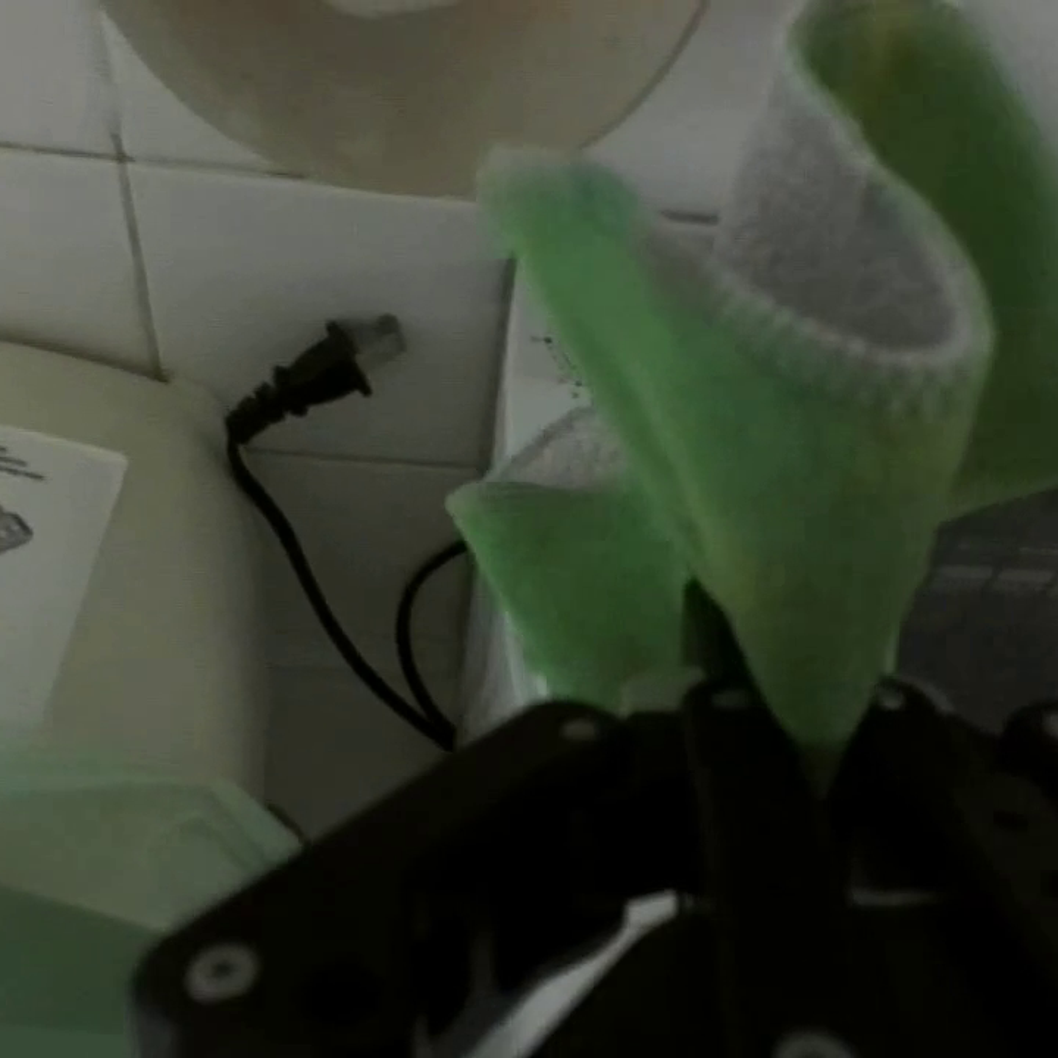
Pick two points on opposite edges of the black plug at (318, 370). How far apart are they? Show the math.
Real size ≈ 5.4 cm
Edges: (241, 401), (402, 337)
Apparent size = sqrt((402 - 241)^2 + (401 - 337)^2) = 173 px
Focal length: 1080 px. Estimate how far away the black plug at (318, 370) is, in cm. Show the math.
Depth = focal length * real size / apparent size = 1080 * 5.4 / 173 = 33.7 cm
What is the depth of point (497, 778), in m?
0.110
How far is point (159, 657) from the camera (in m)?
0.285
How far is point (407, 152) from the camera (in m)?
0.246
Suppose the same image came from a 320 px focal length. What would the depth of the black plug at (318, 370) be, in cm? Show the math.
Depth = focal length * real size / apparent size = 320 * 5.4 / 173 = 10.0 cm
